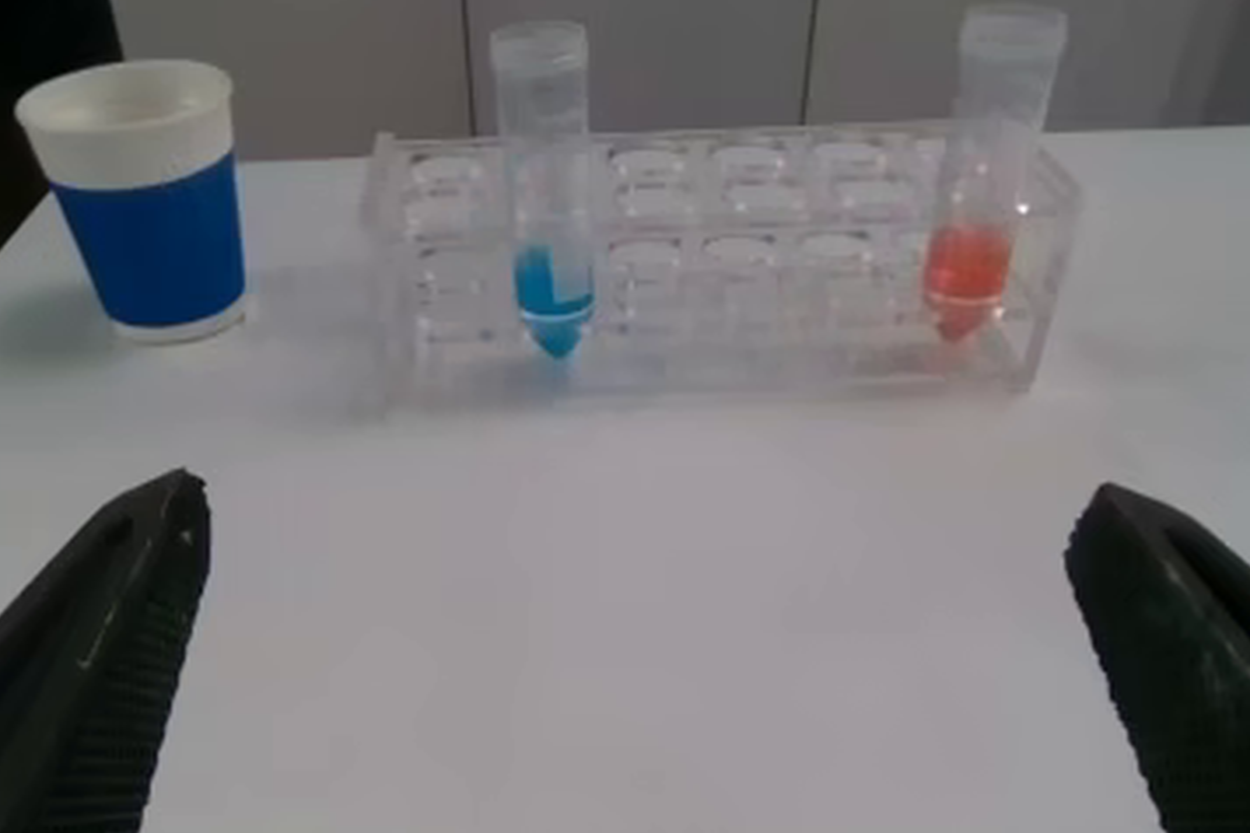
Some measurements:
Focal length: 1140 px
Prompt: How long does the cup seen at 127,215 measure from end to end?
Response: The longest side of the cup seen at 127,215 is approximately 10.8cm.

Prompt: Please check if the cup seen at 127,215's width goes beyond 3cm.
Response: Yes.

